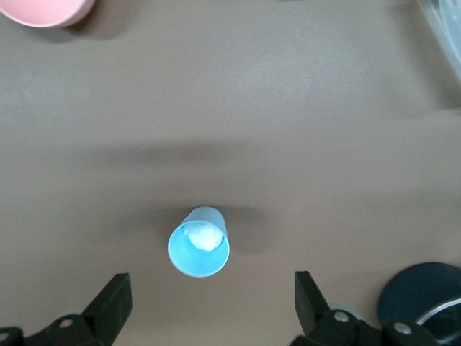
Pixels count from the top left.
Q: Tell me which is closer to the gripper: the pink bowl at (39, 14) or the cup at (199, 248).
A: The cup.
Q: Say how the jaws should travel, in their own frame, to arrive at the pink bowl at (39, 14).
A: Left by 226 mm, up by 235 mm, forward by 209 mm.
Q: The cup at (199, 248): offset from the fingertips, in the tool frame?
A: Left by 35 mm, down by 75 mm, forward by 233 mm.
